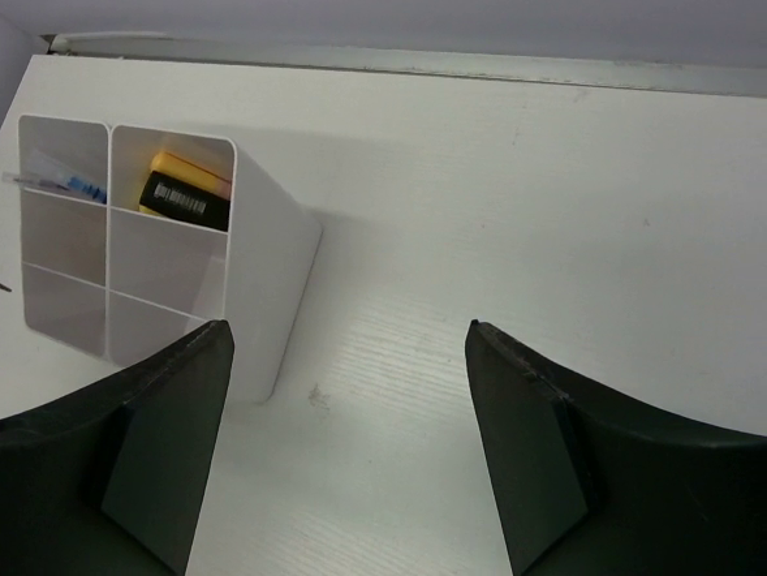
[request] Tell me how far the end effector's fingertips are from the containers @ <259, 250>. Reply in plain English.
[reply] The containers @ <259, 250> sits 7.0 inches from the gripper's fingertips.
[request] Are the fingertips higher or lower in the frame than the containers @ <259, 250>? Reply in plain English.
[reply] The fingertips are lower in the frame.
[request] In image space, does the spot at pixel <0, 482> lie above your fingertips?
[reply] No.
